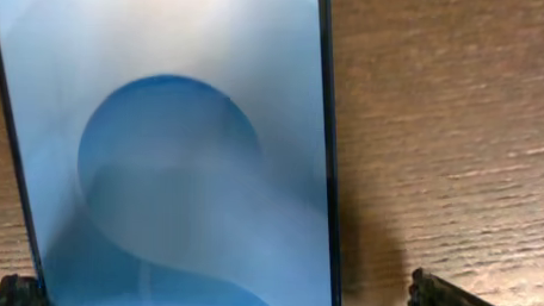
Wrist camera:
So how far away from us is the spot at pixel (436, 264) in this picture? ~0.102 meters
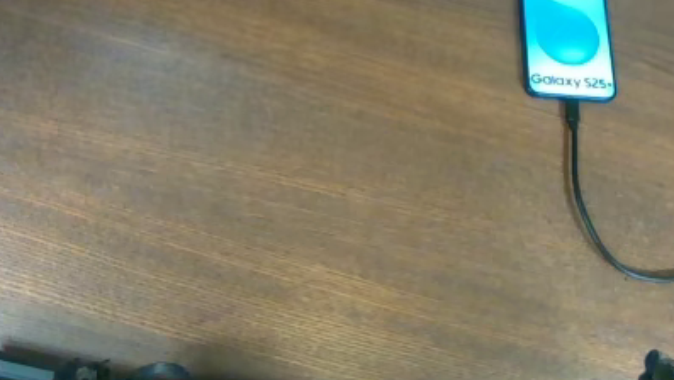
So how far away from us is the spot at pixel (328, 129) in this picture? ~0.406 meters
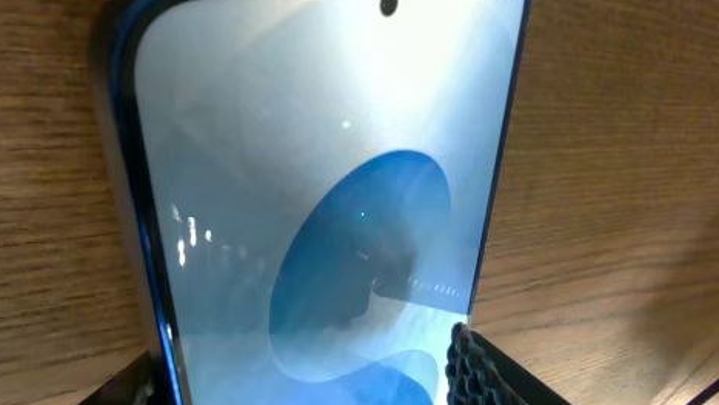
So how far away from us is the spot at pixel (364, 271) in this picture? ~0.091 meters
